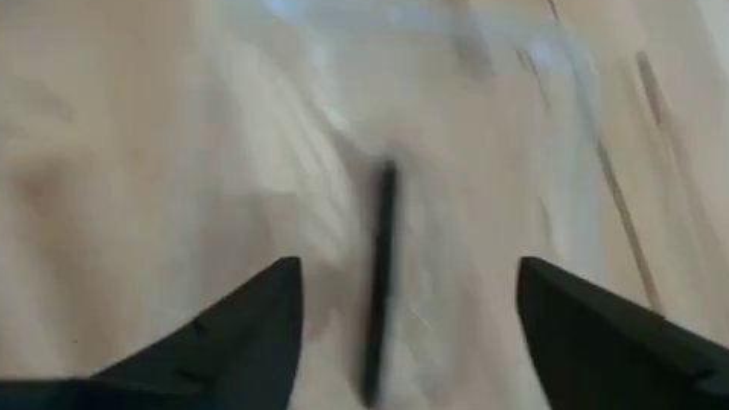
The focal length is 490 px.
<question>Any idea how far the thin black strip at x=375, y=281 is from the spot at pixel x=19, y=95?</question>
<answer>Around 15.6 cm.</answer>
<question>Distance of the spot at pixel x=373, y=86 from the lens?</question>
<answer>Approximately 21.3 cm.</answer>
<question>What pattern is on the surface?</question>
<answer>It has a pale wood grain with darker streaks.</answer>
<question>I want to know how far the thin black strip at x=375, y=281 is from the camera.</question>
<answer>About 20.9 cm.</answer>
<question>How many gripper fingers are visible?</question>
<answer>There are two gripper fingers visible.</answer>
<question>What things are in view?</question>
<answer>A thin black object, a clear plastic-like sheet or bag, a wooden surface and dark gripper fingers are in view.</answer>
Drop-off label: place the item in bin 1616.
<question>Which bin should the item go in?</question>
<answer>Bin 1616.</answer>
